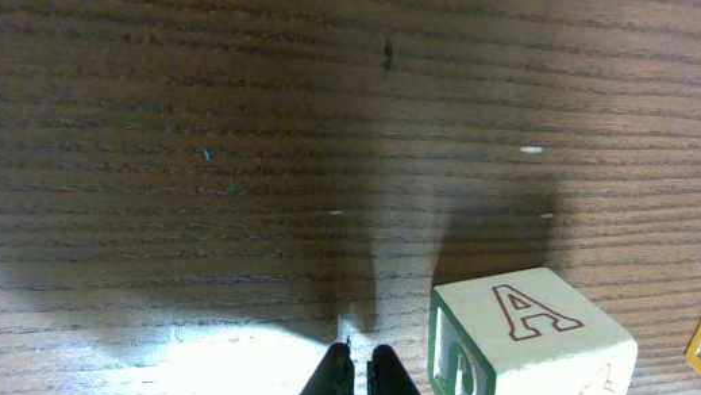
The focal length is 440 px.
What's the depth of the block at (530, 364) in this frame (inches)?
The block at (530, 364) appears at a camera distance of 3.0 in.
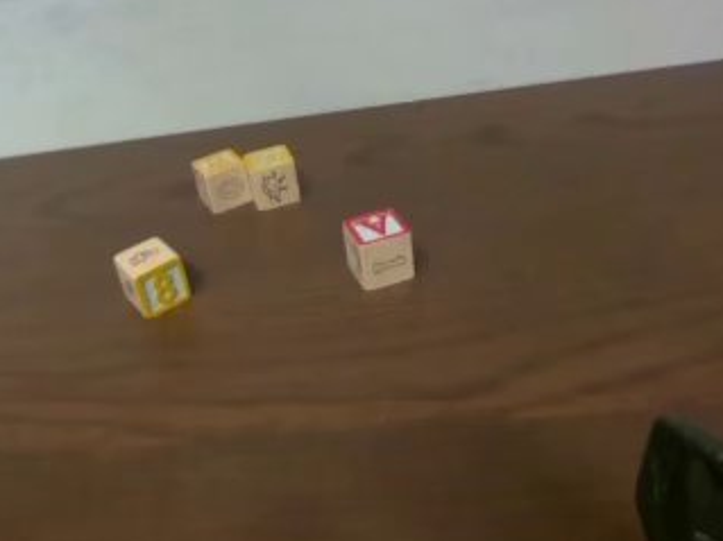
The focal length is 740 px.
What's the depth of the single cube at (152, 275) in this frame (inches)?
The single cube at (152, 275) appears at a camera distance of 15.4 in.
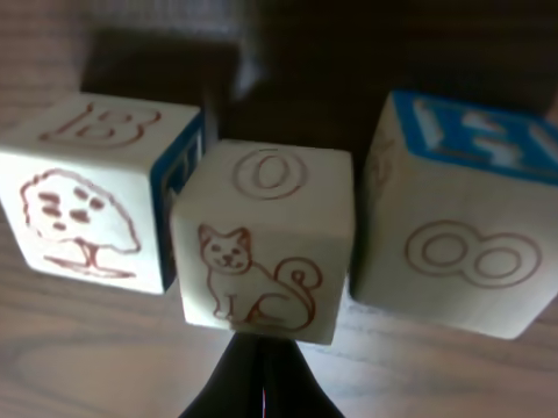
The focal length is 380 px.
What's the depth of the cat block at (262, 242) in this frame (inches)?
The cat block at (262, 242) appears at a camera distance of 2.4 in.
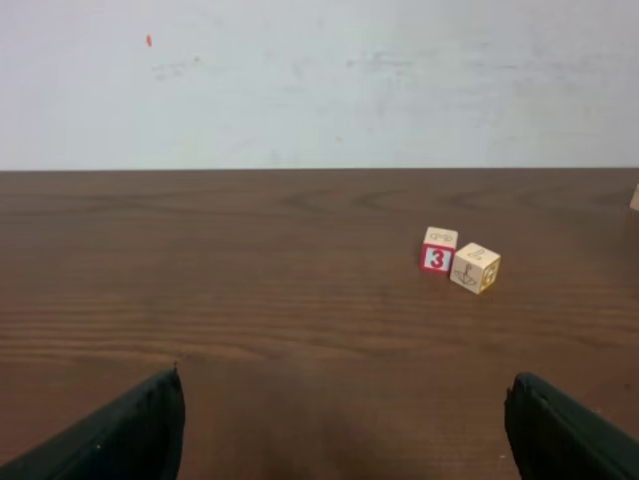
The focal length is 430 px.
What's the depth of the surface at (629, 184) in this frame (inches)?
The surface at (629, 184) appears at a camera distance of 22.0 in.
